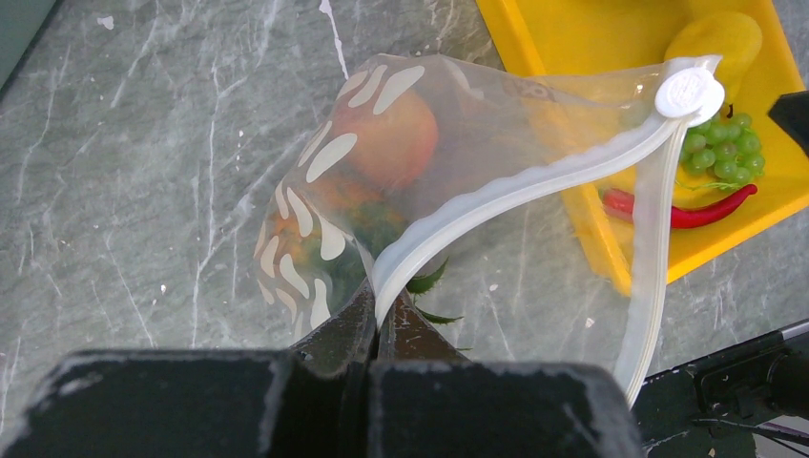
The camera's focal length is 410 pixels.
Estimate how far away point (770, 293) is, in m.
0.44
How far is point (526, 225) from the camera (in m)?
0.39
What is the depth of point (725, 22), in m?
0.37
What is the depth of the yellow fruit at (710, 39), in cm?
36.1
